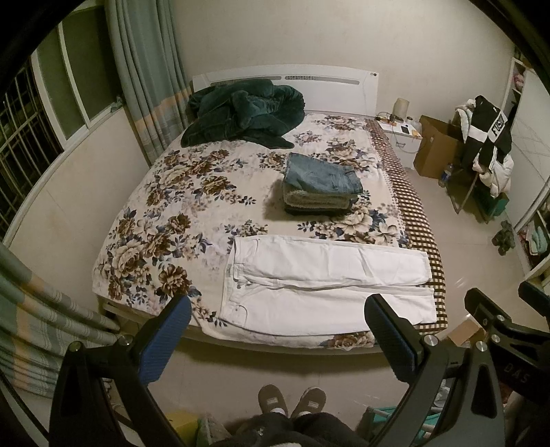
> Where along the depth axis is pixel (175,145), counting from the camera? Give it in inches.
58.6 inches.
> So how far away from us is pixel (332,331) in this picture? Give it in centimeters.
67.9 centimeters.
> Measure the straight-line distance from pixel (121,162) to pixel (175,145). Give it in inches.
18.6 inches.
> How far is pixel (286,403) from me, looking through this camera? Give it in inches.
33.5 inches.
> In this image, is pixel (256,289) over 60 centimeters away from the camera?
Yes.
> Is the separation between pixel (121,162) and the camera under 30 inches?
No.
